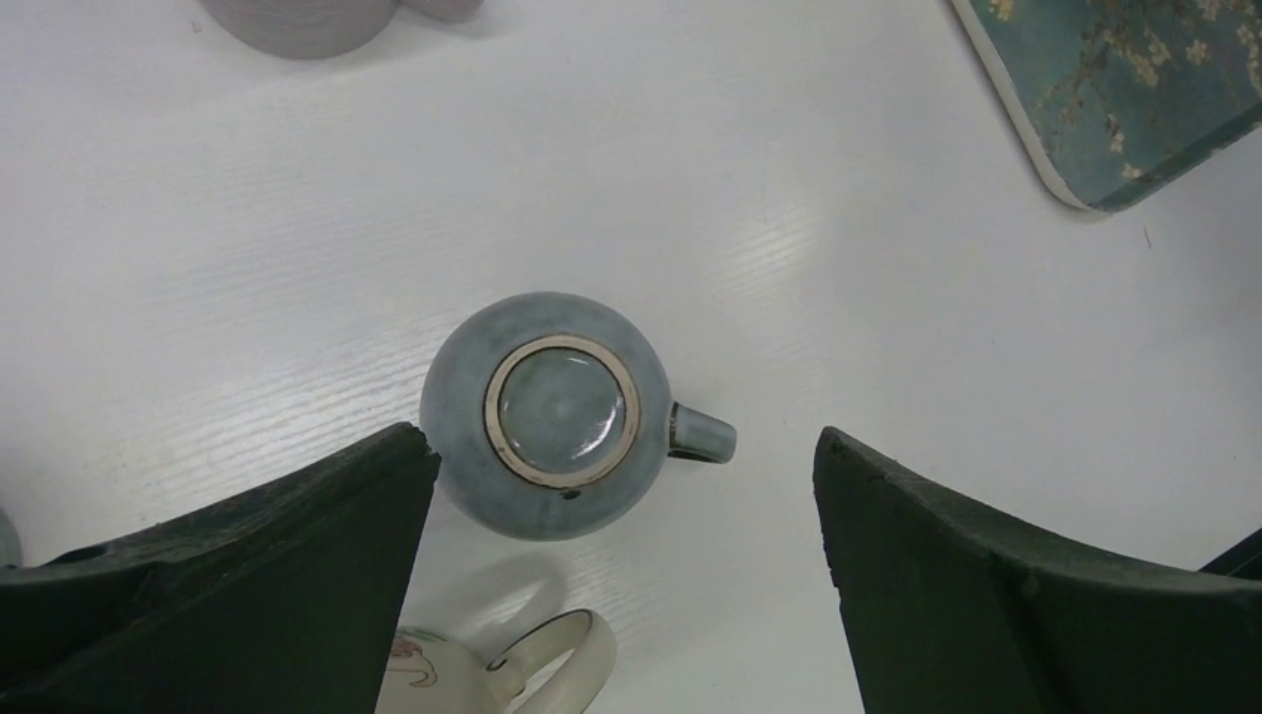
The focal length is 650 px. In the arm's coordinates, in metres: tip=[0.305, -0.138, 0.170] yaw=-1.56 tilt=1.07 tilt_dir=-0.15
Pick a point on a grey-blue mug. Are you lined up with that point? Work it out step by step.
Grey-blue mug: pixel (554, 423)
Where the gripper would land if it went straight down: (567, 446)
Gap right in the image: about -0.005 m
Gap up in the image: about 0.007 m
Image right, in the arm's axes = (cos(yaw), sin(yaw)) = (cos(-1.56), sin(-1.56)) = (0.011, -1.000)
Image up, in the arm's axes = (-sin(yaw), cos(yaw)) = (1.000, 0.011)
Move = gap right * image right + gap up * image up = -0.005 * (0.011, -1.000) + 0.007 * (1.000, 0.011) = (0.007, 0.005) m
Goal = tip + move = (0.305, -0.138) + (0.007, 0.005) = (0.312, -0.133) m
Length of the move = sqrt(0.007^2 + 0.005^2) = 0.009 m
Lined up (within 0.02 m)? 0.009 < 0.02, so yes
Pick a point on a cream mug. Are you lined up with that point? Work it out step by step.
Cream mug: pixel (439, 680)
Where the gripper would land if it went straight down: (567, 446)
Gap right in the image: about -0.039 m
Gap up in the image: about -0.082 m
Image right, in the arm's axes = (cos(yaw), sin(yaw)) = (cos(-1.56), sin(-1.56)) = (0.011, -1.000)
Image up, in the arm's axes = (-sin(yaw), cos(yaw)) = (1.000, 0.011)
Move = gap right * image right + gap up * image up = -0.039 * (0.011, -1.000) + (-0.082) * (1.000, 0.011) = (-0.082, 0.038) m
Goal = tip + move = (0.305, -0.138) + (-0.082, 0.038) = (0.223, -0.100) m
Length of the move = sqrt((-0.082)^2 + 0.038^2) = 0.090 m
Lined up (within 0.02 m)? 0.090 >= 0.02, so no
